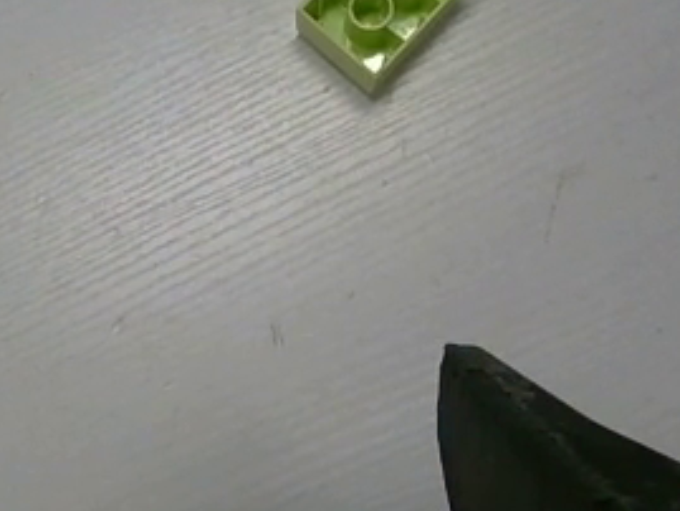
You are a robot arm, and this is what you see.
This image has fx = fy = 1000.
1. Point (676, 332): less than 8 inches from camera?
nope
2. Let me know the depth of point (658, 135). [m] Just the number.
0.318
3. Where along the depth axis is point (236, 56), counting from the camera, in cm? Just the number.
31.5
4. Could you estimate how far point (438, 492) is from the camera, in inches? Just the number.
12.0
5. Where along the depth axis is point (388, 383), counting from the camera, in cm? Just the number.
30.8
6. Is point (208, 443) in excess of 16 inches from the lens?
nope
